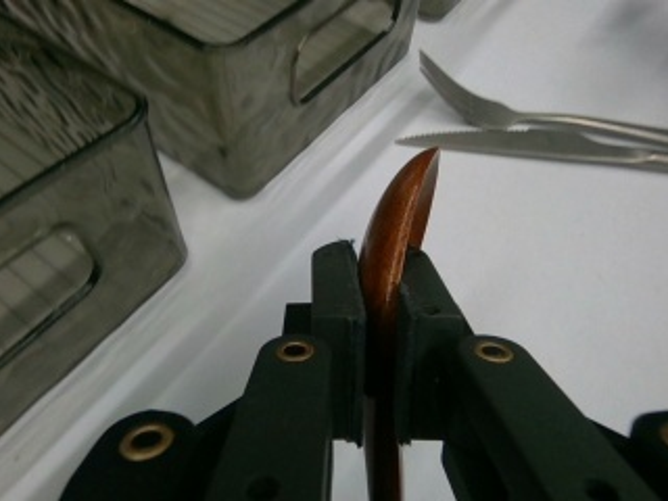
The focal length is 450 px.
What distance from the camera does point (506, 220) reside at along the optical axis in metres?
0.212

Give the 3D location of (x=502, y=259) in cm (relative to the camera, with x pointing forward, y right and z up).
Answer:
(20.0, 7.4, -0.4)

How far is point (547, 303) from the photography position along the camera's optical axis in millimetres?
191

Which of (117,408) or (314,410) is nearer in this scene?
(314,410)

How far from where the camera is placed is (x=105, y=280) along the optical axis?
0.485 feet

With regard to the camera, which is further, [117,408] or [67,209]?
[117,408]

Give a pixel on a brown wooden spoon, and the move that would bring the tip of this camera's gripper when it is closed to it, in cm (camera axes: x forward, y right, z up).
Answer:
(401, 213), offset (-2.0, 0.6, 1.5)

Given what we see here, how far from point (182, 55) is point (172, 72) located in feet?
0.043

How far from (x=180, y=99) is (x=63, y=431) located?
0.125 m

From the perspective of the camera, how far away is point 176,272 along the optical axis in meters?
0.184

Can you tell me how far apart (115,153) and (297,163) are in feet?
0.350

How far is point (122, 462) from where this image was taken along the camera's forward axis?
0.173 feet

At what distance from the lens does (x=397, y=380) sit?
8.2 cm

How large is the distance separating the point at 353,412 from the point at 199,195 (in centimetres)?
15.2

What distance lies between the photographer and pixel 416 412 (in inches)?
3.16

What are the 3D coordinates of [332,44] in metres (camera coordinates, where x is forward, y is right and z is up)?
(0.210, -0.001, 0.096)

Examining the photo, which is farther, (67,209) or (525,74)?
(525,74)

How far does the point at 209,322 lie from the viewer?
0.176 meters
